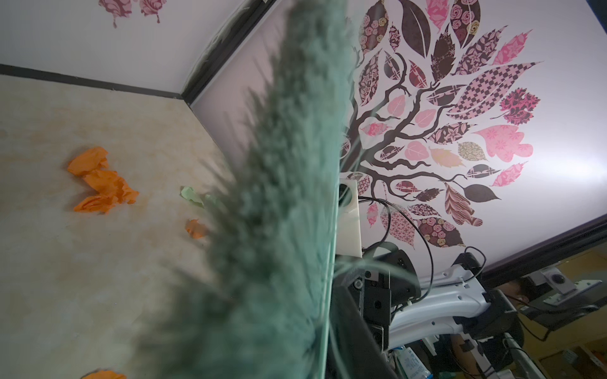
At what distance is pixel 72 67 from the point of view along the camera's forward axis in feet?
1.461

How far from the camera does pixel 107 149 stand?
40.4 centimetres

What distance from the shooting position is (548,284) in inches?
24.23

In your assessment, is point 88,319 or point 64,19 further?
point 64,19

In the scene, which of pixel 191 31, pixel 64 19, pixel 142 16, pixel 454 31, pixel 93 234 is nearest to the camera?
pixel 93 234

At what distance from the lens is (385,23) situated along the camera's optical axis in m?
0.577

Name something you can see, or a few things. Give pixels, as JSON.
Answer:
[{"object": "bristles", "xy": [278, 196]}]

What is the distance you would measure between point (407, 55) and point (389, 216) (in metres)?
0.437

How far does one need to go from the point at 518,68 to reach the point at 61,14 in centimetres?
97.6

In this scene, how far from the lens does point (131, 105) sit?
50.6cm

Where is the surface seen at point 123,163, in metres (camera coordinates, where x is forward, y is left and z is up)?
(0.414, 0.357, 0.032)

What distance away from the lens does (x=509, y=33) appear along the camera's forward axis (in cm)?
51.7

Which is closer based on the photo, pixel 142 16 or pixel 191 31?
pixel 142 16

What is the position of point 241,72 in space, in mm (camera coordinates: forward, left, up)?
(699, 215, 336)

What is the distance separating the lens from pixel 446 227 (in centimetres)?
65.6

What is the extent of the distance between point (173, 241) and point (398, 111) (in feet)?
2.086

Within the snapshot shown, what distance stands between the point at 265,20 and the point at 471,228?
0.860 metres

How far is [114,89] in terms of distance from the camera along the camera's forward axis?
0.499 m
